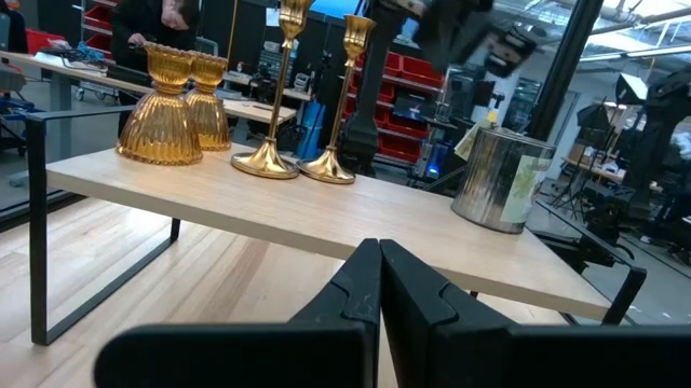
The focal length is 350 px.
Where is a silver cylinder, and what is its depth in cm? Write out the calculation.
Position in the image: (510, 161)
Endpoints: (486, 227), (518, 135)
Apparent size = sqrt((518 - 486)**2 + (227 - 135)**2) = 97 px
Real size ~ 9.2 cm
Depth = focal length * real size / apparent size = 350 * 9.2 / 97 = 33.2 cm
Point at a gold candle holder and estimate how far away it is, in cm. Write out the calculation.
Position in the image: (159, 139)
Endpoints: (156, 163), (186, 52)
Apparent size = sqrt((186 - 156)**2 + (163 - 52)**2) = 115 px
Real size ~ 9.7 cm
Depth = focal length * real size / apparent size = 350 * 9.7 / 115 = 29.5 cm
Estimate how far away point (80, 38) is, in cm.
447.8
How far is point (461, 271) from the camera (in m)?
0.24
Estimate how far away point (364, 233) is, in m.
0.26
